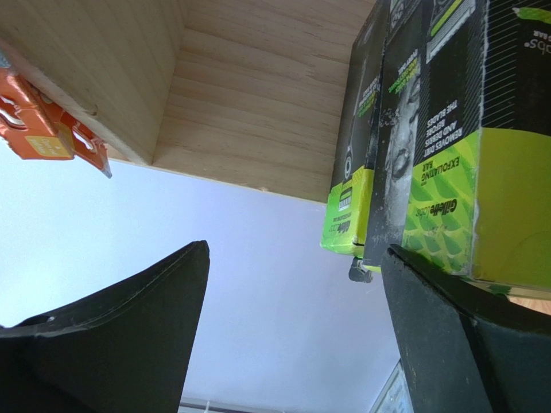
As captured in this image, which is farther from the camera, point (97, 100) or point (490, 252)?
point (97, 100)

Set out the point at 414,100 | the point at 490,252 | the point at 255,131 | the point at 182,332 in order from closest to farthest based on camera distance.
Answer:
the point at 490,252
the point at 182,332
the point at 414,100
the point at 255,131

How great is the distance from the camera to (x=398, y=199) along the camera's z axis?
0.15 m

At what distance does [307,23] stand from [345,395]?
68.4 centimetres

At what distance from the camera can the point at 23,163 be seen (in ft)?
1.69

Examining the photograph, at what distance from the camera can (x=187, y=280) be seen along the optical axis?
122mm

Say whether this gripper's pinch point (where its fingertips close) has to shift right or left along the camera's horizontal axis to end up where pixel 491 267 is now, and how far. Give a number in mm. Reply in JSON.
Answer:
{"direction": "right", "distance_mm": 49}

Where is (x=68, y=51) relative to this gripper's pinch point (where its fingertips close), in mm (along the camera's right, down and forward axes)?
(-94, -81, 7)

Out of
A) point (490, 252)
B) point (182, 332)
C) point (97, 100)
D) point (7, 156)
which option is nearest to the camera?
point (490, 252)

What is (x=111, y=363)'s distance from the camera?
0.248 ft

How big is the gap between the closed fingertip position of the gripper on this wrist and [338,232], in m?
0.10

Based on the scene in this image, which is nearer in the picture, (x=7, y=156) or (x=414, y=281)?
(x=414, y=281)

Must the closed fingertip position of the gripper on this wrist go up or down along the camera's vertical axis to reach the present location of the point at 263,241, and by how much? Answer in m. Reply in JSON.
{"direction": "down", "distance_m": 0.036}

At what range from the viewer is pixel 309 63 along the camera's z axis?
32.5 centimetres

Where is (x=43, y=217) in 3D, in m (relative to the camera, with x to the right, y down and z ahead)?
(-0.337, 0.016, 0.559)

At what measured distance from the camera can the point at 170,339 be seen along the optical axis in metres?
0.11

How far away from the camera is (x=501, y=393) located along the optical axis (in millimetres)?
62

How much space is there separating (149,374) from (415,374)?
76mm

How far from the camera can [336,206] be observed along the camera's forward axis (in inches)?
10.60

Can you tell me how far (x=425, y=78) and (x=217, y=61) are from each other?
0.21 m

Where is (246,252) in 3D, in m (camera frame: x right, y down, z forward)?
(-0.043, 0.069, 0.569)

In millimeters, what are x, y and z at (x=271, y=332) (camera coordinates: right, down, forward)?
(-5, 221, 653)

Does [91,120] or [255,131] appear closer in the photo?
[91,120]

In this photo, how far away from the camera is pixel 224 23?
1.054 ft

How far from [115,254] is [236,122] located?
0.38 metres

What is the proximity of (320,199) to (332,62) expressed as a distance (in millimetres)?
124
